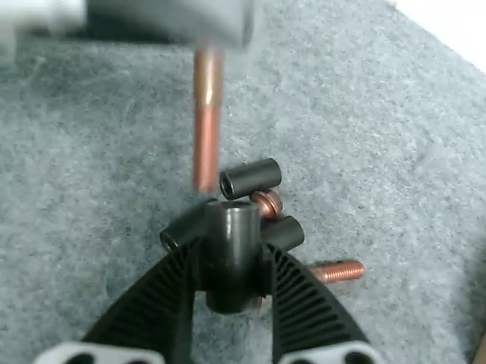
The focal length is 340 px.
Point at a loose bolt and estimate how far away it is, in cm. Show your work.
Position in the image: (334, 271)
Edge pixels: (336, 262), (339, 280)
Span in the image = sqrt((339 - 336)**2 + (280 - 262)**2) = 18 px
True span ~ 1.0 cm
Distance = focal length * true span / span in the image = 340 * 1.0 / 18 = 18.9 cm
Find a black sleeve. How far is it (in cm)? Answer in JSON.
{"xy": [230, 227], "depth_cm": 11.2}
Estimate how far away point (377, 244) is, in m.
0.205
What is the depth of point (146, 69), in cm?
23.5
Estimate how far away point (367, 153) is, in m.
0.247
